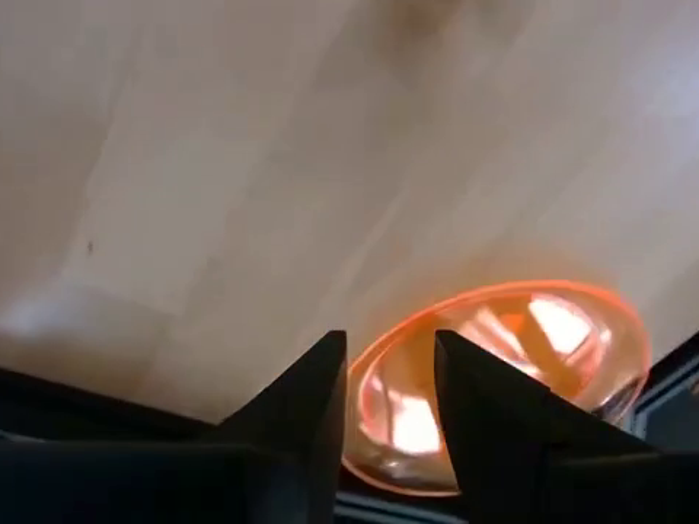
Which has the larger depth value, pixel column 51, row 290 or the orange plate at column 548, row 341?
the orange plate at column 548, row 341
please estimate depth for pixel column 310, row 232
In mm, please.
177 mm
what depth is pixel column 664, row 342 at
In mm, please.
253 mm
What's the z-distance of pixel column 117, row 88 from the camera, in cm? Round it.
14 cm
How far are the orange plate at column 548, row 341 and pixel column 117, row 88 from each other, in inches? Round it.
8 in
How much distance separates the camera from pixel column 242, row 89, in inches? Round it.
6 in
